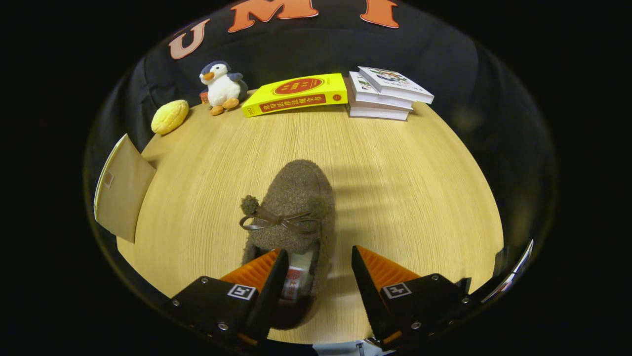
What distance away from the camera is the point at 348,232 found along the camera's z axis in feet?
0.667

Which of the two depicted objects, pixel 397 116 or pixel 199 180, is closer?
pixel 199 180

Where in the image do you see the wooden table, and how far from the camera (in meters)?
(405, 188), 0.238 meters

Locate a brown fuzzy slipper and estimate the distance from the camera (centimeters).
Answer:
(296, 202), 16.0 centimeters

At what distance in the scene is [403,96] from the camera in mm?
307

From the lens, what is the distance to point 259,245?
0.457 feet

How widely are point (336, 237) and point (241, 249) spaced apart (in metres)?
0.136

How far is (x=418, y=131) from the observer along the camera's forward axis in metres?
0.328

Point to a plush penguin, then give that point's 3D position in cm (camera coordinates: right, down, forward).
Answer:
[222, 87], at (-30.0, -34.2, 34.0)

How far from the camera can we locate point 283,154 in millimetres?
286

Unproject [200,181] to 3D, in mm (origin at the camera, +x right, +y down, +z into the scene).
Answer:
(-239, -8, 262)

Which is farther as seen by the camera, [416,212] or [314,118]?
[314,118]

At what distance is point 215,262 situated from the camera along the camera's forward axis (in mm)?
179

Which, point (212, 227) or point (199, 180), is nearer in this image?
point (212, 227)

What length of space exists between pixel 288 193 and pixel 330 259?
11.0 centimetres

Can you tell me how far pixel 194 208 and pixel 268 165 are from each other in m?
0.171

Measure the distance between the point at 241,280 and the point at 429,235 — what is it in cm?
24.0

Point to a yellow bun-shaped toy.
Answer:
(169, 116)

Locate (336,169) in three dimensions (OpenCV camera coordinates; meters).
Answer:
(0.027, -0.027, 0.262)

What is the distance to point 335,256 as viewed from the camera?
0.186 metres

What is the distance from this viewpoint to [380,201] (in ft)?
0.742

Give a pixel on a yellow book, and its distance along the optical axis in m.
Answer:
(296,94), 0.323 m
